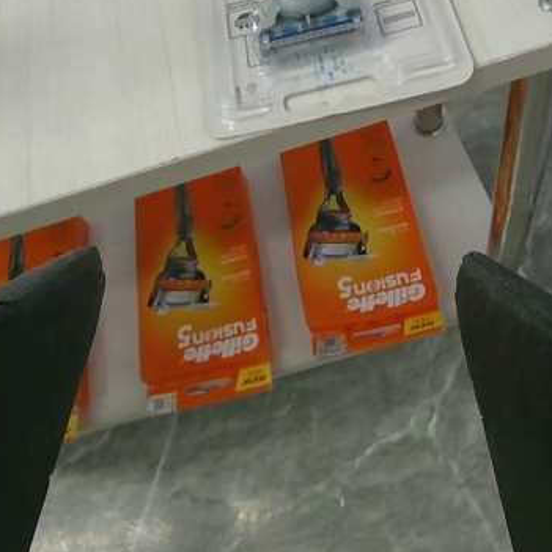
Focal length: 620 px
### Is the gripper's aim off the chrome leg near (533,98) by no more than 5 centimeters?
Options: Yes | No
No

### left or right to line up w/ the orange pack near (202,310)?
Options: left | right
left

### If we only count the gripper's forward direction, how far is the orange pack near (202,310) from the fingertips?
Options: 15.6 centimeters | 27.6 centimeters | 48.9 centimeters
15.6 centimeters

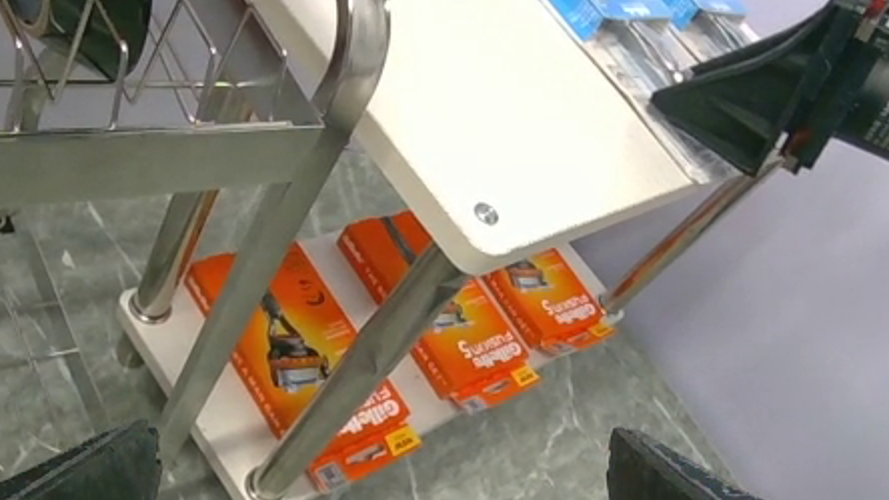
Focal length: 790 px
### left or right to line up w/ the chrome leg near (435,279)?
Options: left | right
right

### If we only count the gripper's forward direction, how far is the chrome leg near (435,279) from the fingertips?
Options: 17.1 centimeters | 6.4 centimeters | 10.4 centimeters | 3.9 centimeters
17.1 centimeters

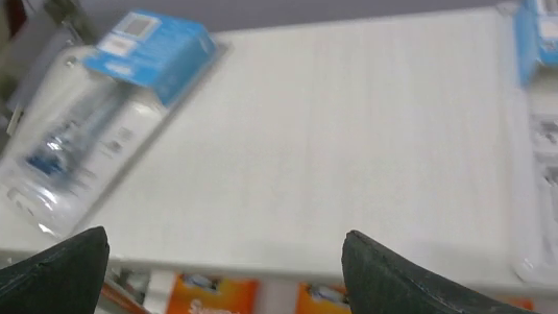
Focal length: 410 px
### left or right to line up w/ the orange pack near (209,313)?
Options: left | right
left

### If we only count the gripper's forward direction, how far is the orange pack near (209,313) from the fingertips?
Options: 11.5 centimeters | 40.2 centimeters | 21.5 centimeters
11.5 centimeters

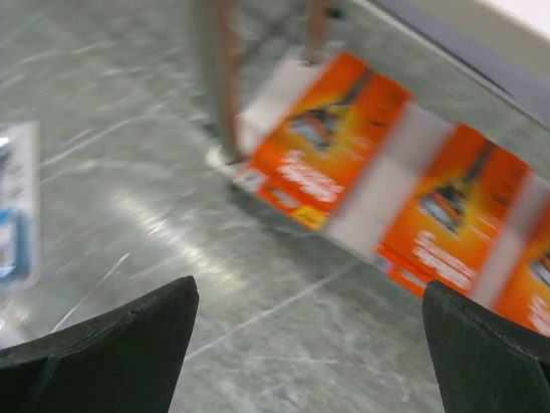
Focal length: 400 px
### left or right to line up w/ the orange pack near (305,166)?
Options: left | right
left

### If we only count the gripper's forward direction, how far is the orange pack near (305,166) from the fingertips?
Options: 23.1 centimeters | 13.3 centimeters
23.1 centimeters

